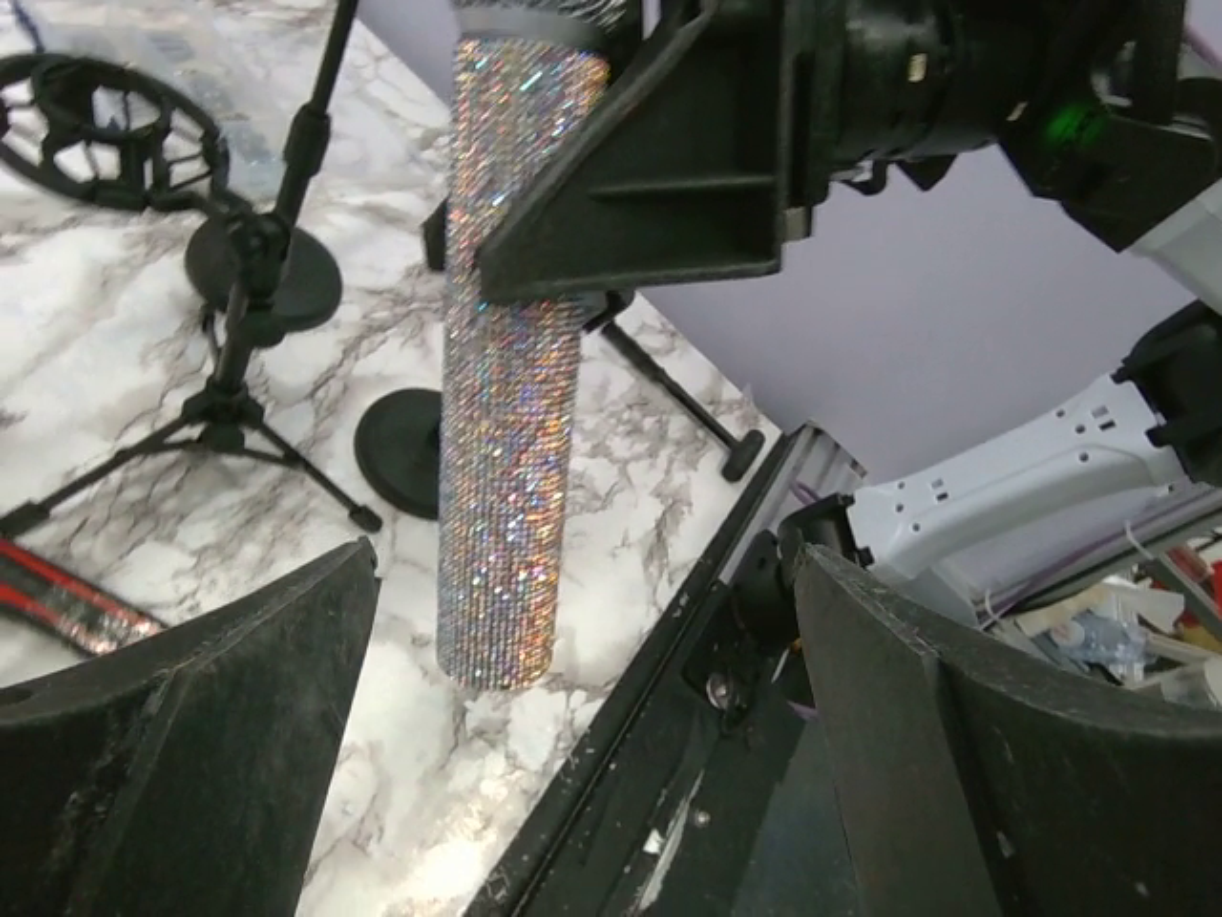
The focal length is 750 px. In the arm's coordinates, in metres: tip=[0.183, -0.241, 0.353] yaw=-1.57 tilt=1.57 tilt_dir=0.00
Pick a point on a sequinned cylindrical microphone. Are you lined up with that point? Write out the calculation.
Sequinned cylindrical microphone: pixel (527, 71)
Where the gripper would land, going straight down: (258, 873)
Gap right in the image: about -0.039 m (measured in the arm's xy plane; from this camera angle, the point appears right of the landing spot)
Gap up in the image: about 0.104 m
Image right, in the arm's axes = (cos(yaw), sin(yaw)) = (cos(-1.57), sin(-1.57)) = (0.001, -1.000)
Image up, in the arm's axes = (-sin(yaw), cos(yaw)) = (1.000, 0.001)
Move = gap right * image right + gap up * image up = -0.039 * (0.001, -1.000) + 0.104 * (1.000, 0.001) = (0.104, 0.039) m
Target = tip + move = (0.183, -0.241) + (0.104, 0.039) = (0.287, -0.202) m
Length of the move = sqrt(0.104^2 + 0.039^2) = 0.111 m
Lined up (within 0.02 m)? 0.111 >= 0.02, so no
